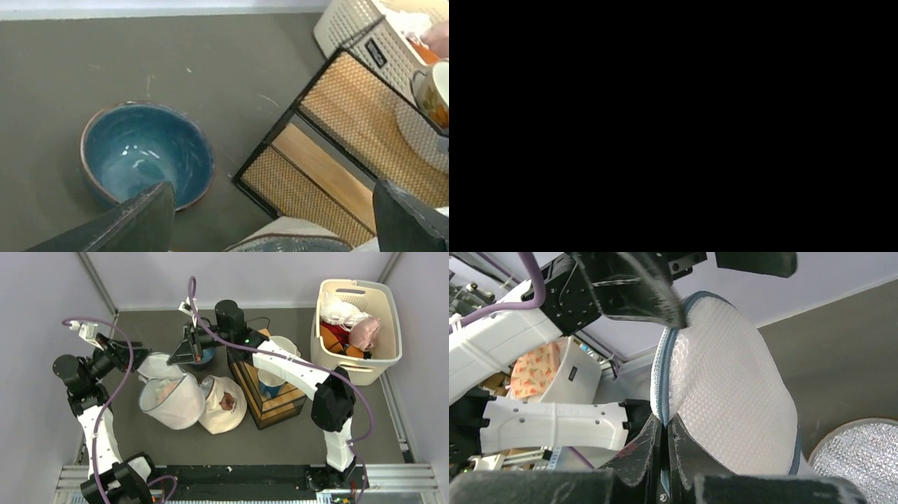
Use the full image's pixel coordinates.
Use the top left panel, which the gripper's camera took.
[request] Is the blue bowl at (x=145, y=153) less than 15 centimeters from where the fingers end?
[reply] No
